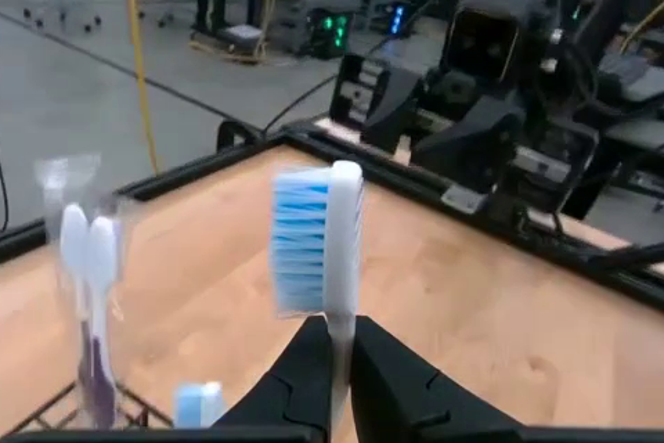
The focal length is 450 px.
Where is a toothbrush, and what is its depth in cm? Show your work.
Pixel: (318, 194)
Opposite edges: (275, 290), (356, 294)
Size in pixels = sqrt((356 - 275)^2 + (294 - 290)^2) = 81 px
Physical size: about 1.7 cm
Depth = focal length * physical size / size in pixels = 450 * 1.7 / 81 = 9.4 cm
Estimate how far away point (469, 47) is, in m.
0.298
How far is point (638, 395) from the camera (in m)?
0.434
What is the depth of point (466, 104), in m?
0.299
